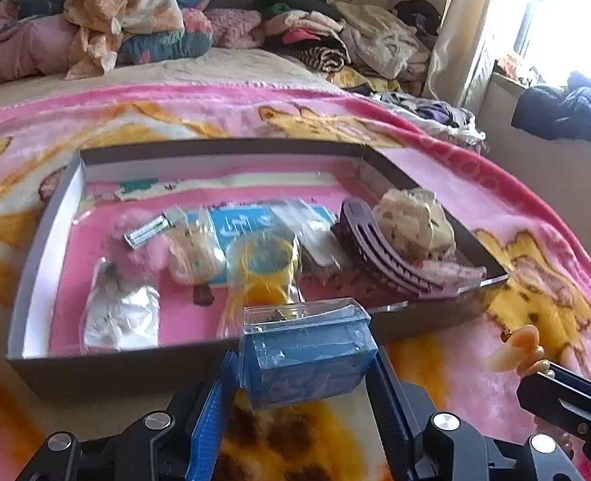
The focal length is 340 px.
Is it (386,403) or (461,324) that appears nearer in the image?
(386,403)

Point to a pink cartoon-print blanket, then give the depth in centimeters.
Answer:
(538, 232), 35.5 centimeters

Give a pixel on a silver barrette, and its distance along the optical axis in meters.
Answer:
(146,232), 0.168 meters

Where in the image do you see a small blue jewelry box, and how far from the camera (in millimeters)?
(309, 360), 98 millimeters

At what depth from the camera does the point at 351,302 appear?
11.9cm

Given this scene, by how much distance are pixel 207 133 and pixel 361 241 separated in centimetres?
29.9

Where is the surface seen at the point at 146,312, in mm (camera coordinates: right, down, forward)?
(-79, 37, 166)

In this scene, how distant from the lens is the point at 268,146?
0.332 metres

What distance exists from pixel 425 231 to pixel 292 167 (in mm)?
164

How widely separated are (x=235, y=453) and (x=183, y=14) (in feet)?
3.980

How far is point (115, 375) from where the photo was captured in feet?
0.390

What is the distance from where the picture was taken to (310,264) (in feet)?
0.689

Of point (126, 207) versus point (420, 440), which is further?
point (126, 207)

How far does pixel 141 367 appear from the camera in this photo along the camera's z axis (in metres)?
0.121

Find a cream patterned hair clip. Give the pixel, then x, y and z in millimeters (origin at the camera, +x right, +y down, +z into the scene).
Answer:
(417, 224), at (89, -13, 239)

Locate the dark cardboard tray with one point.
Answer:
(41, 260)

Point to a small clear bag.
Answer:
(124,313)

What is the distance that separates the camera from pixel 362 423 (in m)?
0.151

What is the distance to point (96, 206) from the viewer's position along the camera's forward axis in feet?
0.828

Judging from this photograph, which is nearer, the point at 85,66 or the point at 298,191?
the point at 298,191

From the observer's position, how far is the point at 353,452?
0.453 ft

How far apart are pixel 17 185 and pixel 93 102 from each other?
27.3cm

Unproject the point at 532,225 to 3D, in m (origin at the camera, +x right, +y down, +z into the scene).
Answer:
(0.302, -0.027, 0.360)
